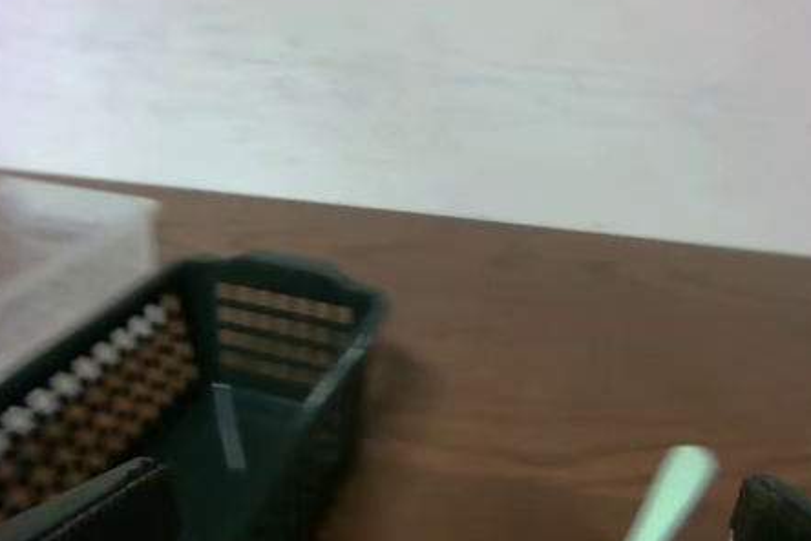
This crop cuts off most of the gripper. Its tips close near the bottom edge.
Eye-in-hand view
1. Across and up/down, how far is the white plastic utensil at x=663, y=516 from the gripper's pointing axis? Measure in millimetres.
Move 111 millimetres right and 161 millimetres down.
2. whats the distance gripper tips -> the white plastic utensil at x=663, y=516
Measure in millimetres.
It measures 254 millimetres.
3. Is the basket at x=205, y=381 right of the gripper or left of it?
Pretty sure it's left.
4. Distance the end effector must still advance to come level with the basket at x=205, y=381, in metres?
0.232 metres along the approach axis.
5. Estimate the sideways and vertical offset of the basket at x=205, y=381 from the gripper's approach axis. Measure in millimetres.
It's 150 millimetres left and 124 millimetres down in the gripper's frame.
